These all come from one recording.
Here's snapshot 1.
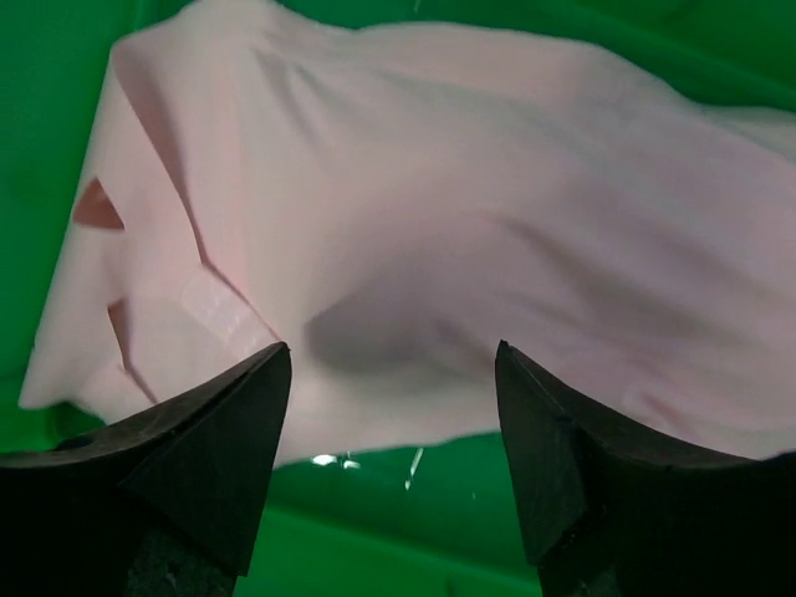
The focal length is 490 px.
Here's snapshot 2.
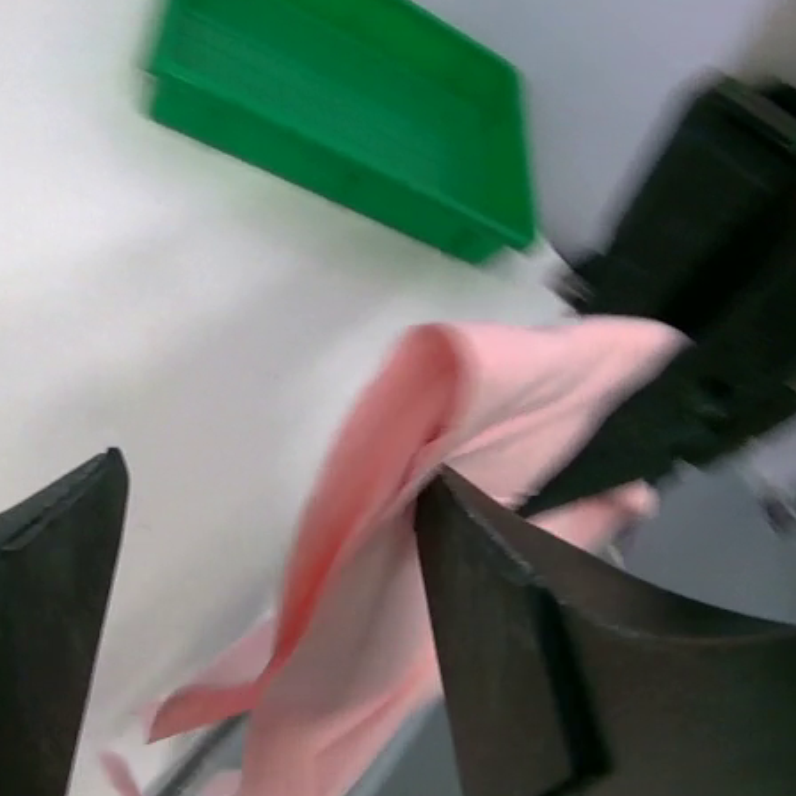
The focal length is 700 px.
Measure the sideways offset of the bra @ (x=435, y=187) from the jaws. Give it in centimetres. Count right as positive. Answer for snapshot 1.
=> 1.4
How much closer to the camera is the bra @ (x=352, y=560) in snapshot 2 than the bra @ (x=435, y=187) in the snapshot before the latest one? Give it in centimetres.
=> 2.9
